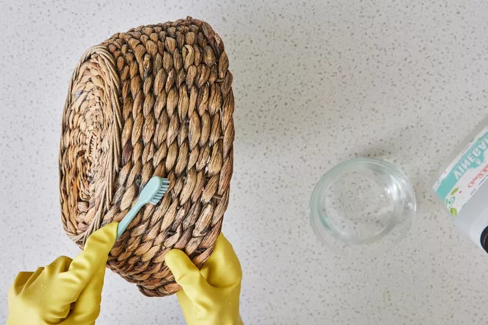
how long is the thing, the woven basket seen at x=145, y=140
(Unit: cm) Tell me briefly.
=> 26.8 centimetres.
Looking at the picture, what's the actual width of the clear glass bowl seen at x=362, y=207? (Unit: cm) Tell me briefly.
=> My estimate is 12.6 centimetres.
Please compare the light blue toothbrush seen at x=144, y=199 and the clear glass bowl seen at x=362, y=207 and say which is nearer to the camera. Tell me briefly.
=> Should be the light blue toothbrush.
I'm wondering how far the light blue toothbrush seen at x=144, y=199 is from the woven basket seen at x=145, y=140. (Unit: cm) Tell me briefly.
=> Estimated: 5.9 centimetres.
